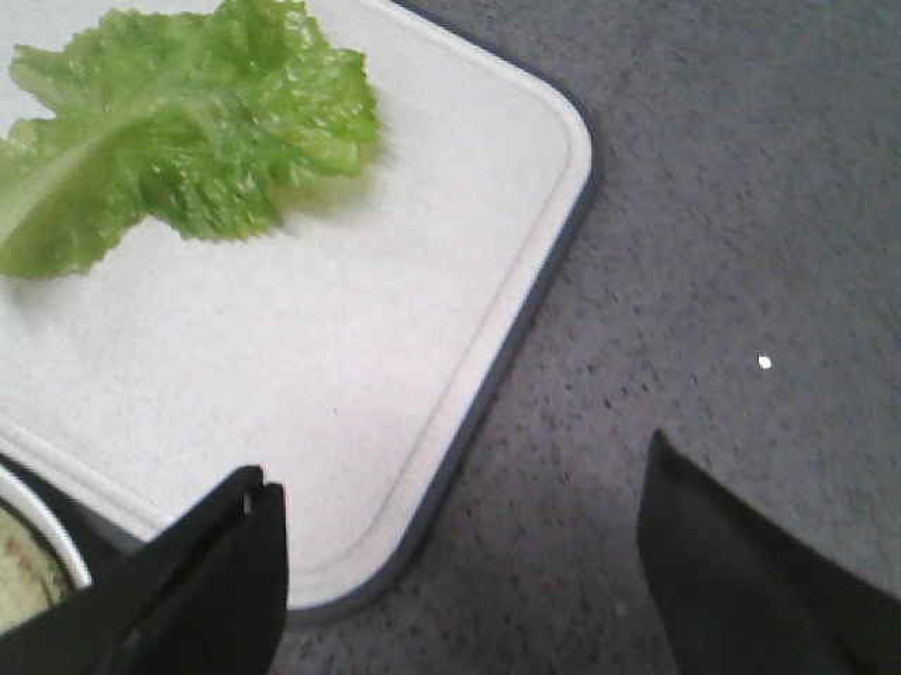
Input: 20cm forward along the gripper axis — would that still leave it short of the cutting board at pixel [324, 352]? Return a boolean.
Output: false
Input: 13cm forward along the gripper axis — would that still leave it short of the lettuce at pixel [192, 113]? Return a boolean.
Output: true
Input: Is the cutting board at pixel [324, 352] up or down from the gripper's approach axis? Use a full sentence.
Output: To aim directly at the cutting board at pixel [324, 352], the end effector must shift, in its own frame, down.
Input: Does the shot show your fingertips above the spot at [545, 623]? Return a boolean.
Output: True.
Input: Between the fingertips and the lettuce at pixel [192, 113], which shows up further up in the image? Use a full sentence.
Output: In the image, the lettuce at pixel [192, 113] appears further up.
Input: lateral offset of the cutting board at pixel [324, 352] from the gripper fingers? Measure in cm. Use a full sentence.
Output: Measured sideways from the fingers, the position of the cutting board at pixel [324, 352] is 4.7cm to the left.
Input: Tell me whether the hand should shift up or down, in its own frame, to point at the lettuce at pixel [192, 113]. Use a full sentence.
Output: To aim directly at the lettuce at pixel [192, 113], the end effector must shift, in its own frame, up.
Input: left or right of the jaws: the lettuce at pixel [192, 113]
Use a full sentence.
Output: In the photo, the lettuce at pixel [192, 113] is found to the left of the gripper.
